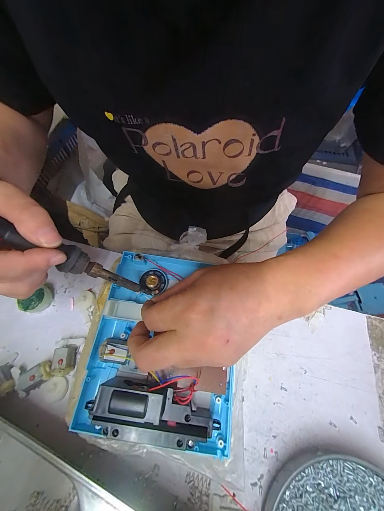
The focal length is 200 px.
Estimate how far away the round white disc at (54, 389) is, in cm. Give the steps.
Edges: (55, 376), (55, 402)
Actual size ≈ 2.7 cm
Apparent size = 402 - 376 = 26 px
Distance = focal length · actual size / apparent size = 200 · 2.7 / 26 = 20.8 cm
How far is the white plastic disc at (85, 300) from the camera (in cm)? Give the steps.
Edges: (75, 299), (95, 299)
Actual size ≈ 2.5 cm
Apparent size = 95 - 75 = 20 px
Distance = focal length · actual size / apparent size = 200 · 2.5 / 20 = 25.0 cm
